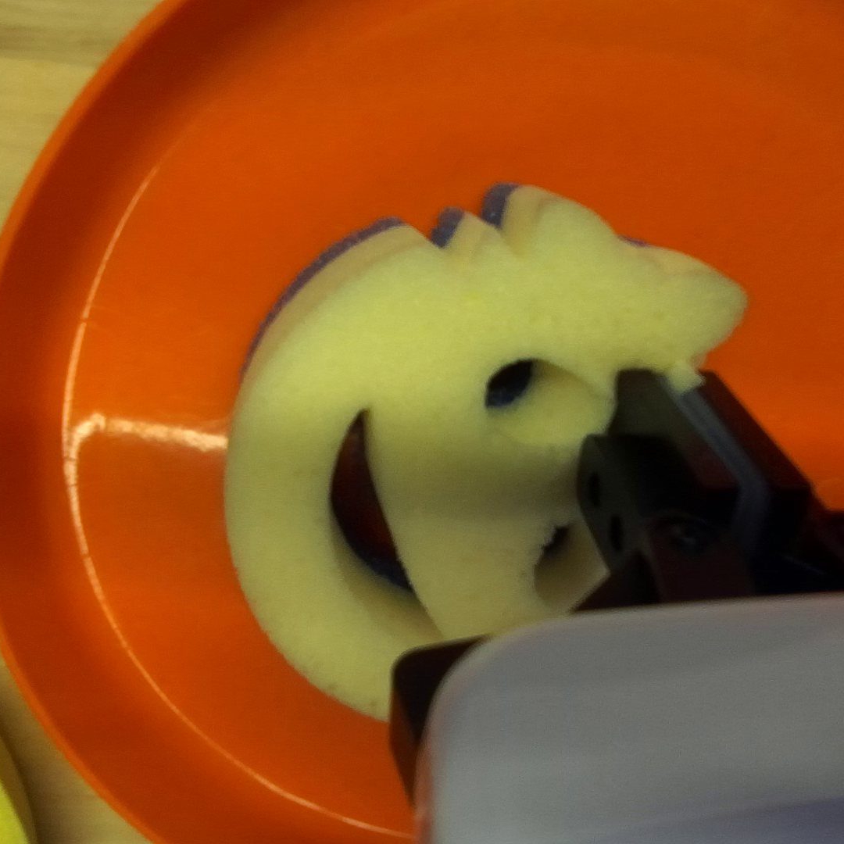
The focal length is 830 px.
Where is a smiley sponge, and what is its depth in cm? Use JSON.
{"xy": [448, 341], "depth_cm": 14.9}
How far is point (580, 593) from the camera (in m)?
0.169
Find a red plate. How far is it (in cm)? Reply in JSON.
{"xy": [828, 141], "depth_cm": 16.6}
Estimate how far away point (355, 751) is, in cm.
21.8
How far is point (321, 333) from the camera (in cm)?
15.1
